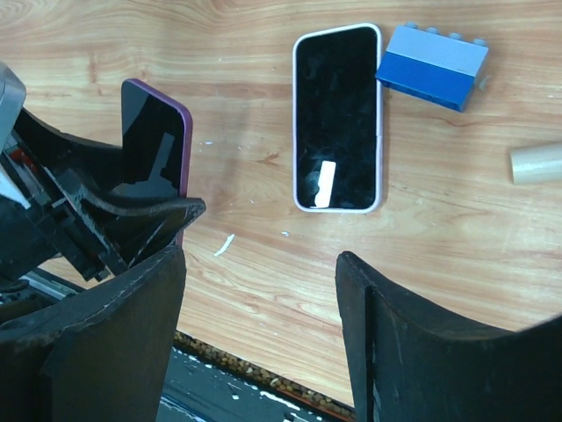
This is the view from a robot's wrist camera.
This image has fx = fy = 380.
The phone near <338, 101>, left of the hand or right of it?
right
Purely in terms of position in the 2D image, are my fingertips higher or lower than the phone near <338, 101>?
lower
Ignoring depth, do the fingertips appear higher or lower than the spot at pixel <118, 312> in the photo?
higher
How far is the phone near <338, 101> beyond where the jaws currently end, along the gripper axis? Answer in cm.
approximately 18.4 cm
